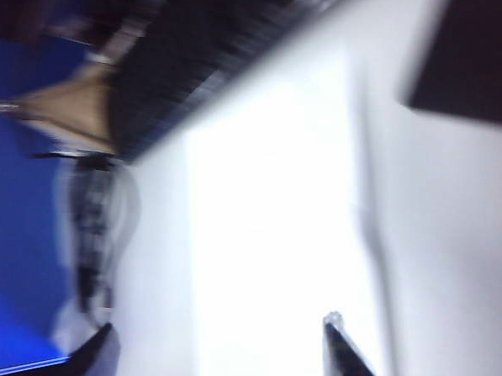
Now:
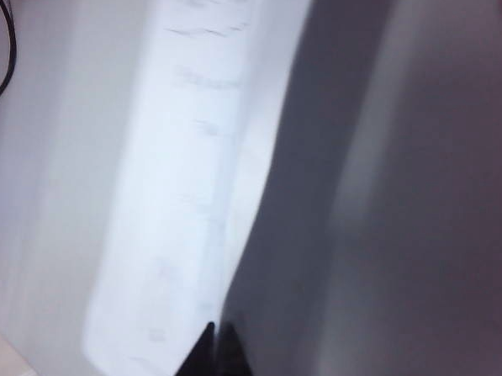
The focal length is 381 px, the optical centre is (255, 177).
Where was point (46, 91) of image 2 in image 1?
[162, 228]
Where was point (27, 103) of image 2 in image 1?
[151, 241]
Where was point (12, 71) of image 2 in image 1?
[139, 220]
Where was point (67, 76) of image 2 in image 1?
[174, 215]
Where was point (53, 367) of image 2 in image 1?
out of view
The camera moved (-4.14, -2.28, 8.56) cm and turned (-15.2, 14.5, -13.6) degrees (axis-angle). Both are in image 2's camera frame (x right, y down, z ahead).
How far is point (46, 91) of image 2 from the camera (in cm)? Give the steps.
Same point in image 1: (162, 228)
Lens distortion: small
Without the rotation = (162, 228) rotated by (15.2, -14.5, 13.6) degrees = (52, 88)
Shift in x = 52 − 46 = 6 px, too small to triangulate
Depth ≈ 33.6 cm
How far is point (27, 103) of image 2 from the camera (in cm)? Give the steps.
Same point in image 1: (151, 241)
Lens distortion: small
Without the rotation = (151, 241) rotated by (15.2, -14.5, 13.6) degrees = (36, 99)
Shift in x = 36 − 27 = 9 px, too small to triangulate
Depth ≈ 35.8 cm
